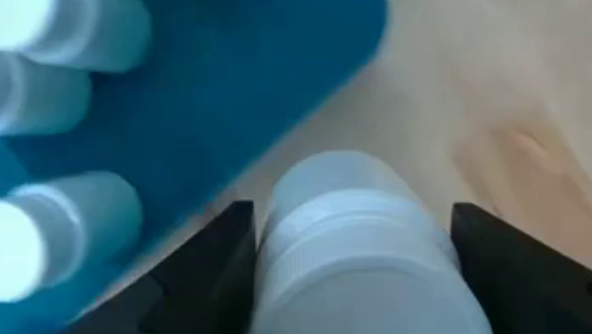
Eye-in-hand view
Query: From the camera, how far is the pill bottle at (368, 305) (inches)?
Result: Somewhere near 2.8 inches.
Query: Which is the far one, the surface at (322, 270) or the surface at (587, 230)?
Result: The farther one is the surface at (587, 230).
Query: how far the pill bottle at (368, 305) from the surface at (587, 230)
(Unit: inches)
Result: Roughly 6.8 inches.
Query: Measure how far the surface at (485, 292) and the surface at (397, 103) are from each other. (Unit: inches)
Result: Just about 5.3 inches.
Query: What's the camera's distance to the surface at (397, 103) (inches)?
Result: 8.5 inches from the camera.
